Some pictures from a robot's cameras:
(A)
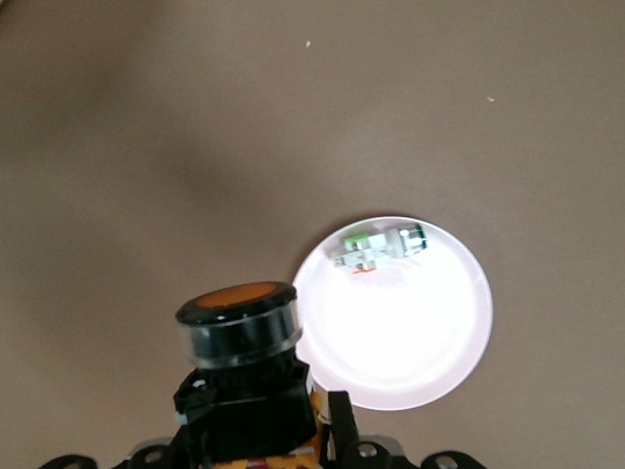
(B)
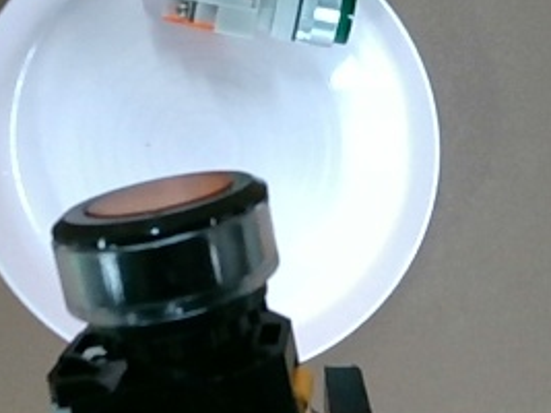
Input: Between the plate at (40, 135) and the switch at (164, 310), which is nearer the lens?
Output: The switch
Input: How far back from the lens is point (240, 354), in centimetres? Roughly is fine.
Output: 12 cm
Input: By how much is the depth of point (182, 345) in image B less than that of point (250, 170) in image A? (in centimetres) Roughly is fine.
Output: 29 cm
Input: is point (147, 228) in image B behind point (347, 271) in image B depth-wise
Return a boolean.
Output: False
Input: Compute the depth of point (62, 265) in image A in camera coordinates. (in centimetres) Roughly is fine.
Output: 43 cm
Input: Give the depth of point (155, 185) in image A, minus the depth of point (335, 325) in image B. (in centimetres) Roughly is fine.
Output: 9 cm
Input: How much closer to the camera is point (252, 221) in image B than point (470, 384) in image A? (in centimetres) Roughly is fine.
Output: 31 cm
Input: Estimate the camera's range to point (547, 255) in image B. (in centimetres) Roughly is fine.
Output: 33 cm
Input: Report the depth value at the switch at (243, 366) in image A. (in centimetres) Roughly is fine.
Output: 11 cm
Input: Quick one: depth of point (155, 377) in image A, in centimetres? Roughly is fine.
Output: 44 cm
